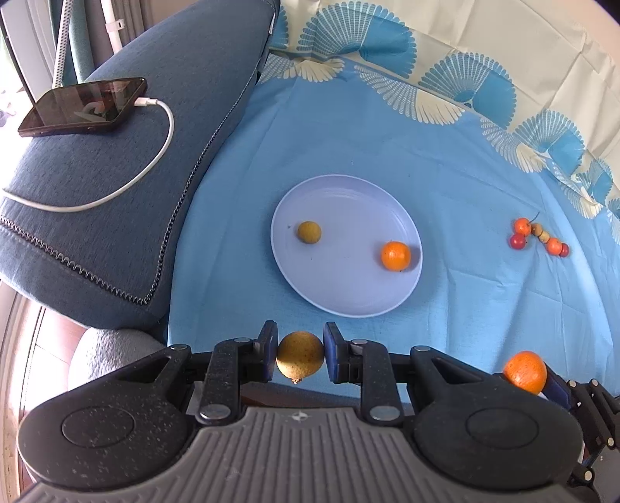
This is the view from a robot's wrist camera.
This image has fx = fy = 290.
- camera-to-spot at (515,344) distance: 328 mm
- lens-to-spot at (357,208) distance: 371 mm
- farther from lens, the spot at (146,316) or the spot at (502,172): the spot at (502,172)
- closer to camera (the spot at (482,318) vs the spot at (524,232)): the spot at (482,318)
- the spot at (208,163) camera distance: 350 mm
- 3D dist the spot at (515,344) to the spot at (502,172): 358 mm
